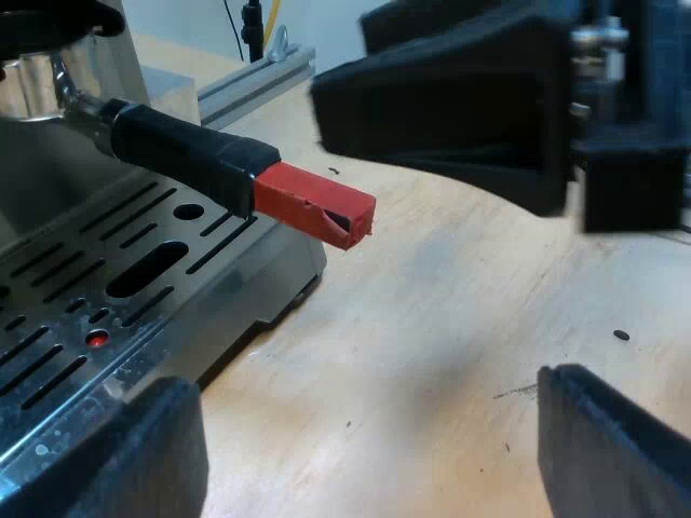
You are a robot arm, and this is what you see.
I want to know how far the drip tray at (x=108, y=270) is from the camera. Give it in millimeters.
That's 363 millimeters.
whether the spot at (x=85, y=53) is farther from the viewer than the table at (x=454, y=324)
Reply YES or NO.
NO.
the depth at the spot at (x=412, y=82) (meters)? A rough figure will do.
Estimated at 0.17 meters.
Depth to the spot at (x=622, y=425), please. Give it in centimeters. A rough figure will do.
Close to 9 centimeters.
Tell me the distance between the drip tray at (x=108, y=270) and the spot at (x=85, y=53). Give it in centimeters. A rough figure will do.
12 centimeters or so.
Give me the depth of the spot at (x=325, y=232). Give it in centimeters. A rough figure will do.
It's 25 centimeters away.
